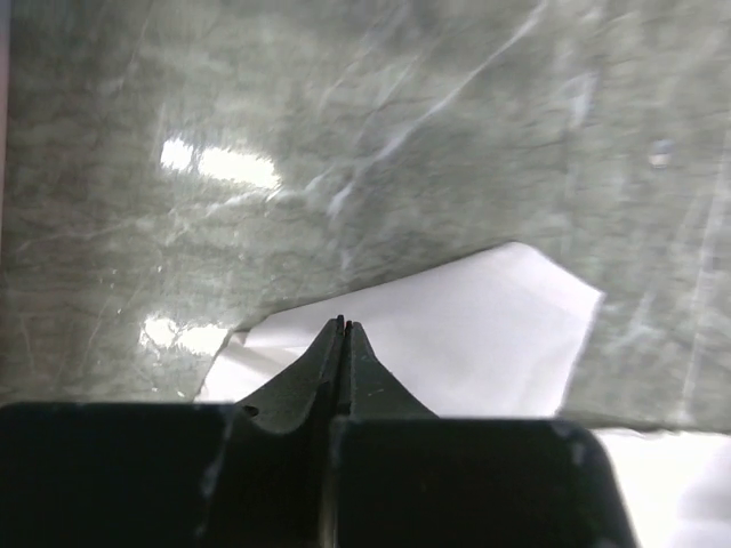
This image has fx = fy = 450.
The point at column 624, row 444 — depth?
Estimated at 30.2 centimetres.
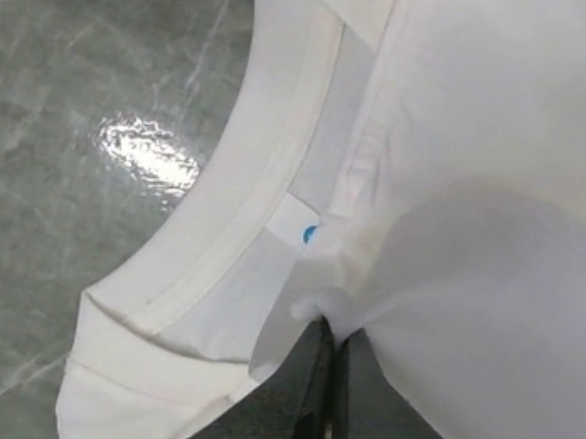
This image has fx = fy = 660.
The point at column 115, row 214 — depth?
Estimated at 24.4 centimetres.
